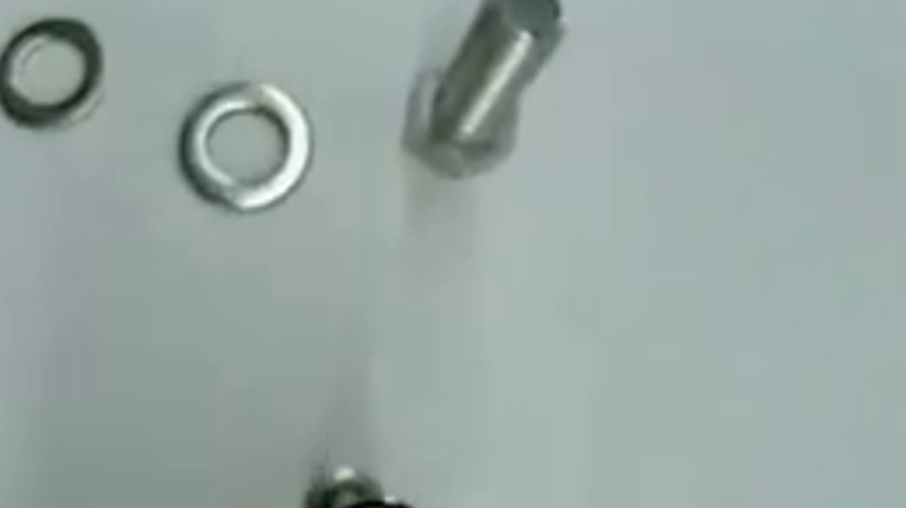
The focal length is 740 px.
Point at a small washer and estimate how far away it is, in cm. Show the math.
Pixel: (232, 190)
Opposite edges: (183, 148), (309, 148)
Size in pixels = 309 - 183 = 126 px
Real size ≈ 3.4 cm
Depth = focal length * real size / size in pixels = 740 * 3.4 / 126 = 20.0 cm
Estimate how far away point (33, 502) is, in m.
0.167
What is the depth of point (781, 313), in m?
0.206
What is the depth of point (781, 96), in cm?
22.9
